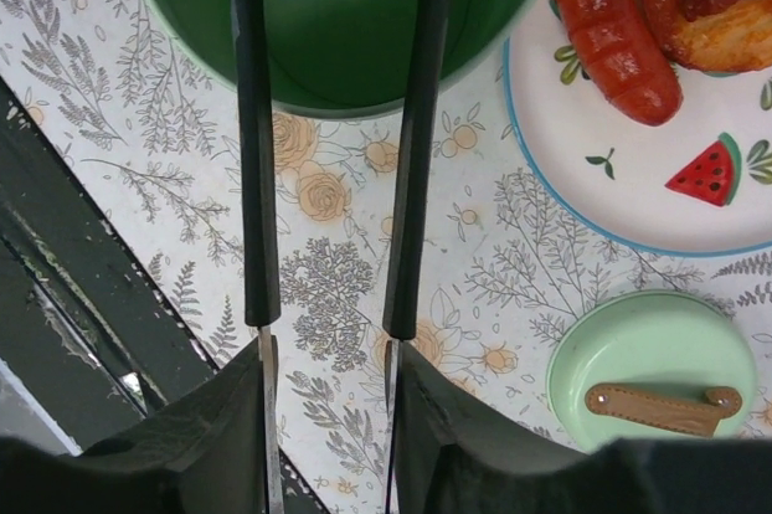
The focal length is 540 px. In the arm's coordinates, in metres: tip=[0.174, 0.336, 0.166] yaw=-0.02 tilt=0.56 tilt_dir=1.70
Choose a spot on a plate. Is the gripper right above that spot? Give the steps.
Plate: pixel (755, 147)
Spot straight below the gripper: (360, 220)
Error right in the image ≈ 0.196 m
Error up in the image ≈ 0.042 m
Image right, in the arm's axes = (cos(yaw), sin(yaw)) = (cos(-0.02), sin(-0.02)) = (1.000, -0.020)
Image up, in the arm's axes = (-sin(yaw), cos(yaw)) = (0.020, 1.000)
Move = error right × image right + error up × image up = 0.196 × (1.000, -0.020) + 0.042 × (0.020, 1.000) = (0.197, 0.038) m
Goal = tip + move = (0.174, 0.336) + (0.197, 0.038) = (0.371, 0.374) m
Length of the move = √(0.197² + 0.038²) = 0.201 m
Lined up (within 0.02 m)? 0.201 ≥ 0.02, so no
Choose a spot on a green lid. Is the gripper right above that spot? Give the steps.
Green lid: pixel (655, 340)
Spot straight below the gripper: (360, 220)
Error right in the image ≈ 0.160 m
Error up in the image ≈ -0.059 m
Image right, in the arm's axes = (cos(yaw), sin(yaw)) = (cos(-0.02), sin(-0.02)) = (1.000, -0.020)
Image up, in the arm's axes = (-sin(yaw), cos(yaw)) = (0.020, 1.000)
Move = error right × image right + error up × image up = 0.160 × (1.000, -0.020) + (-0.059) × (0.020, 1.000) = (0.159, -0.062) m
Goal = tip + move = (0.174, 0.336) + (0.159, -0.062) = (0.333, 0.274) m
Length of the move = √(0.159² + (-0.062)²) = 0.171 m
Lined up (within 0.02 m)? 0.171 ≥ 0.02, so no
